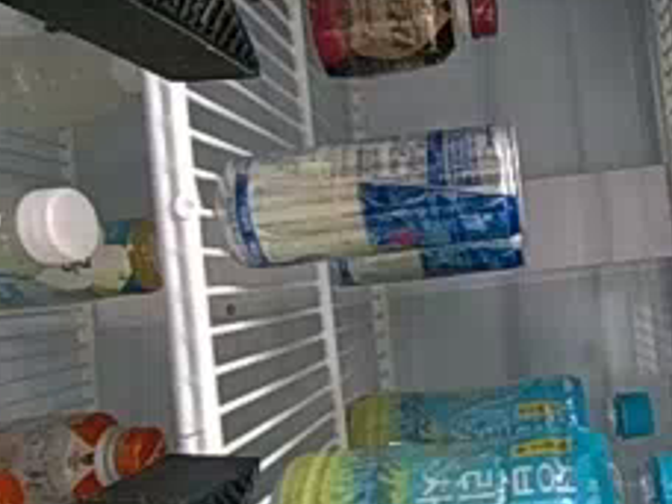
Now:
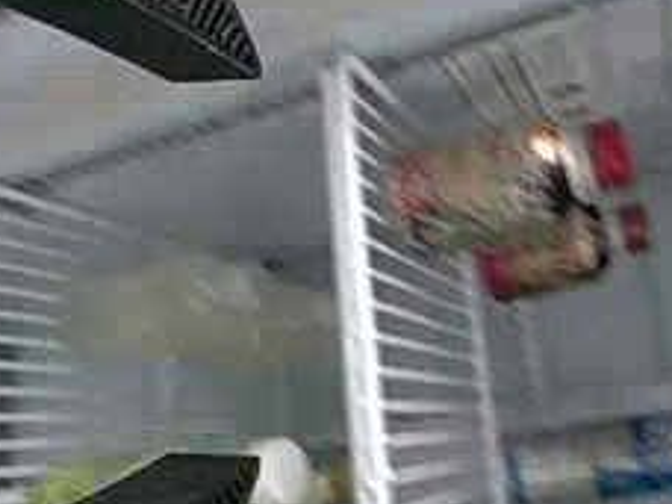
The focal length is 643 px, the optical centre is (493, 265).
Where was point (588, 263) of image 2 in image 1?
[428, 38]
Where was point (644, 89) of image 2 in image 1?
out of view
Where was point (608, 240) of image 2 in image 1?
[453, 16]
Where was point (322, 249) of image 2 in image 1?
hidden
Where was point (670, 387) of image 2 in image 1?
hidden
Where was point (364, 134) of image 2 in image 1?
out of view
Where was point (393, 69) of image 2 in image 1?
out of view
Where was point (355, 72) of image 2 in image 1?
out of view
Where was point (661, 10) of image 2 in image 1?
out of view
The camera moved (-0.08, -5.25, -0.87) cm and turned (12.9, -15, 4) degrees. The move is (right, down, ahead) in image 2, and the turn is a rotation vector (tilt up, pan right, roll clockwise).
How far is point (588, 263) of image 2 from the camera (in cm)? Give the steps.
In image 1: (428, 38)
Lens distortion: small
Corrected for the turn = (428, 38) rotated by (-12.9, 15, -4) degrees = (587, 190)
Disparity in y = 190 − 263 = -73 px
Pixels from centre = 190 − 265 = -75 px
Depth = (focal length × move down − pixels from centre × move ahead) / disparity = (643 × (-5.25) − (-75) × (-0.87)) / (-73) = (-3375.75 − 65.25) / (-73) = -3441 / (-73) = 47.1 cm
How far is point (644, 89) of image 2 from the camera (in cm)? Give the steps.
In image 1: out of view, so can't triangulate
Depth by eye ≈ 44.9 cm
